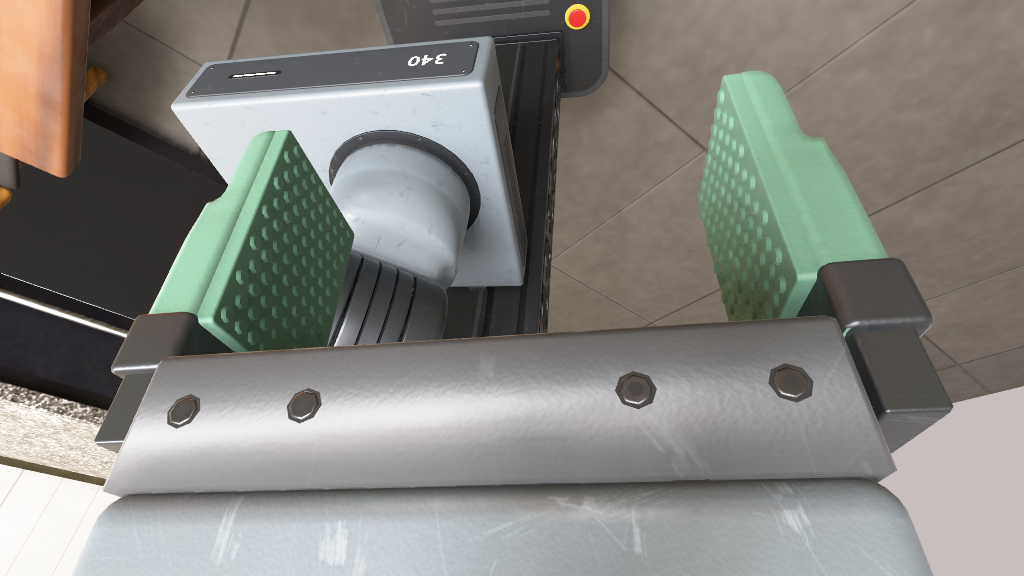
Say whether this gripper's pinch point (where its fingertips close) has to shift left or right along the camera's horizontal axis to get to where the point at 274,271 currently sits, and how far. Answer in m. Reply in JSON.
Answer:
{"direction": "left", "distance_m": 0.049}

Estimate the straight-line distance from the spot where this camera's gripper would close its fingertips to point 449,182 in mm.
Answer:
375

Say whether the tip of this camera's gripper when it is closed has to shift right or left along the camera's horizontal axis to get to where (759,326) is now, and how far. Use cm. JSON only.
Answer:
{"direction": "right", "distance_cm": 3.2}

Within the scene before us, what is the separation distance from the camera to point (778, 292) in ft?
0.27

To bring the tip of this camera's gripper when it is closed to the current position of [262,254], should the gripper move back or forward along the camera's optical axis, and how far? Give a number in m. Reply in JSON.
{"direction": "back", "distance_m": 0.023}

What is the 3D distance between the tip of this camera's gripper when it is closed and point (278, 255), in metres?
0.06

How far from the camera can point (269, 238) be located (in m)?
0.11

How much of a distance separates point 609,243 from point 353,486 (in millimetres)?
1862

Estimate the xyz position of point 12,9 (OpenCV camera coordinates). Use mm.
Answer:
(-526, -293, 545)

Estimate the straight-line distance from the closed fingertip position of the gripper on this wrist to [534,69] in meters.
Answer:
0.92

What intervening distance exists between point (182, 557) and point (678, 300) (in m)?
2.18

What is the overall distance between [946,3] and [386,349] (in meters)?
1.59

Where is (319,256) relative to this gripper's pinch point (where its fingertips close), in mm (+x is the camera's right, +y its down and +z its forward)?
(-47, 22, 0)

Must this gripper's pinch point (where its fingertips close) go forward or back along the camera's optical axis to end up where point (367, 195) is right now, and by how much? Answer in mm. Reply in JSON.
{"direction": "forward", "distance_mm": 319}

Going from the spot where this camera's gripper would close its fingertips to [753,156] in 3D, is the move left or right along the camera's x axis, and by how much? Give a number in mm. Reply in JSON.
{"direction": "right", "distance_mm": 44}

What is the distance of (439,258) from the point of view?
0.47 metres

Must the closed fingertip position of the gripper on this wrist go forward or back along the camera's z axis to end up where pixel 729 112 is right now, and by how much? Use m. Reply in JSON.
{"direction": "back", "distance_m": 0.025}

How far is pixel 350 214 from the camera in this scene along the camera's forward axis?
17.38 inches

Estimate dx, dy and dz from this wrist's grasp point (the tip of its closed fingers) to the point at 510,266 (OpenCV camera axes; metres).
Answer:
(-0.001, 0.004, 0.499)

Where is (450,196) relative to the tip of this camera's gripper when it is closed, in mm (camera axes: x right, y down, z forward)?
(-57, -56, 360)
